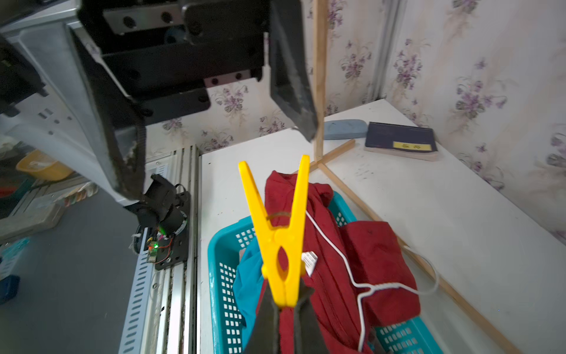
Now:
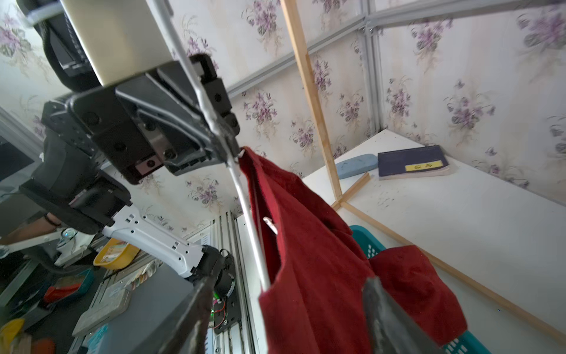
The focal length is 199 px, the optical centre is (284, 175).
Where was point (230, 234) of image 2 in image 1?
[192, 171]
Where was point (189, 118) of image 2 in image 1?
moved
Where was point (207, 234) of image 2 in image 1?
[165, 164]
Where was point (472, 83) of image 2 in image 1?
[495, 66]
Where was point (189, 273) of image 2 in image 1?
[132, 201]
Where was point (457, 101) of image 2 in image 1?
[470, 84]
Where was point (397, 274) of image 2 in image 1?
[362, 248]
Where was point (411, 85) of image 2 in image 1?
[428, 52]
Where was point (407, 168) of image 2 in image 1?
[394, 144]
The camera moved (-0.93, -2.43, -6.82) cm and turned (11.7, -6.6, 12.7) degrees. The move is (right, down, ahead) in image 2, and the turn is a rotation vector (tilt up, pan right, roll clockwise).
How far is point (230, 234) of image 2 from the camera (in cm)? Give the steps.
Same point in image 1: (192, 171)
Lens distortion: small
Without the rotation = (192, 171) rotated by (-11.7, 6.6, -12.7) degrees = (222, 229)
Shift in x = 222 - 230 = -8 px, too small to triangulate
Depth by eye: about 72.8 cm
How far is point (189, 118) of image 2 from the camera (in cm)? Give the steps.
Same point in image 1: it moved, so can't triangulate
Depth by eye: about 11.7 cm
